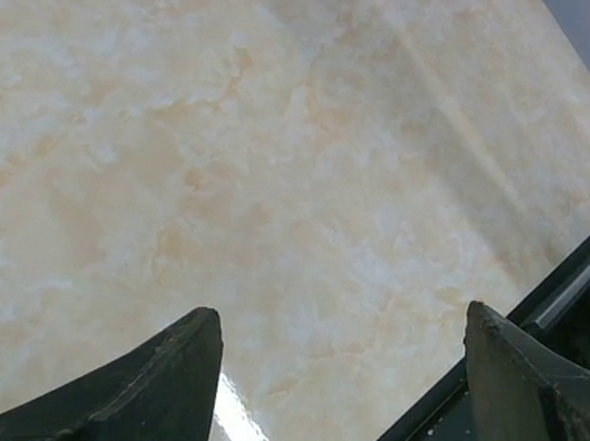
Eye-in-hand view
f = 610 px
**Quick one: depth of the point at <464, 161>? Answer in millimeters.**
Maybe 526 millimeters.

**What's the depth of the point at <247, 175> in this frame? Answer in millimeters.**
Approximately 419 millimeters.

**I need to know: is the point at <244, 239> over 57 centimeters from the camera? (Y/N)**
N.

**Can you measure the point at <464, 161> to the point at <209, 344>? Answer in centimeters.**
Around 43.3 centimeters.

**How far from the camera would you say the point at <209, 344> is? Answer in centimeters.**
I'd say 13.6 centimeters.

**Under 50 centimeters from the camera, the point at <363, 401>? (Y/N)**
Y.

